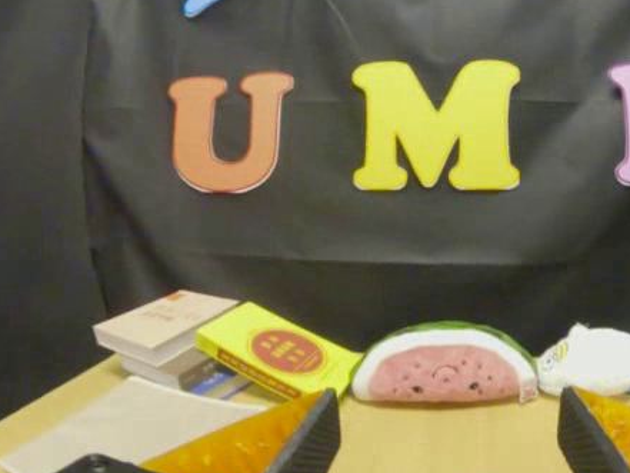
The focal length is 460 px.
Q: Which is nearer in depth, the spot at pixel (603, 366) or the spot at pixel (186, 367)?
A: The spot at pixel (603, 366).
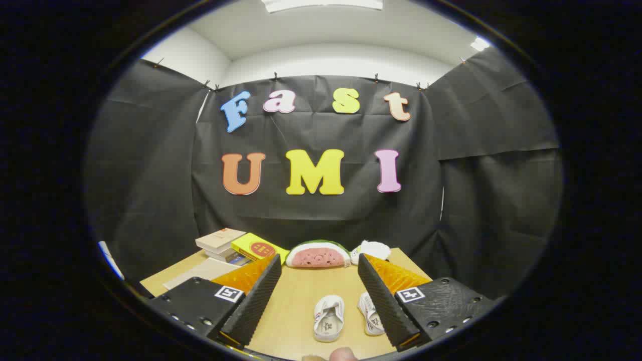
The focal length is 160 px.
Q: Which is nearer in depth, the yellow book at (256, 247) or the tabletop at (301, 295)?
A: The tabletop.
